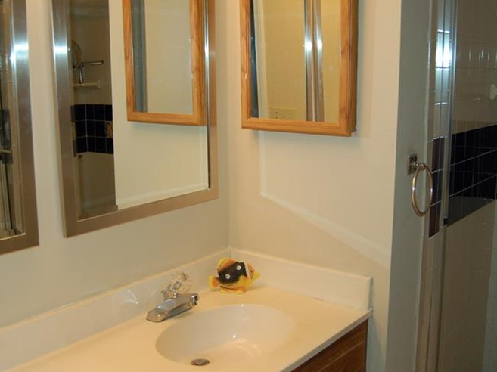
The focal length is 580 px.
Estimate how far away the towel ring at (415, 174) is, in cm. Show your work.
Opposite edges: (416, 155), (419, 216)
Physical size ~ 19.2 cm
Size in the image = sqrt((419 - 416)**2 + (216 - 155)**2) = 61 px
Depth = focal length * physical size / size in the image = 580 * 19.2 / 61 = 182.6 cm
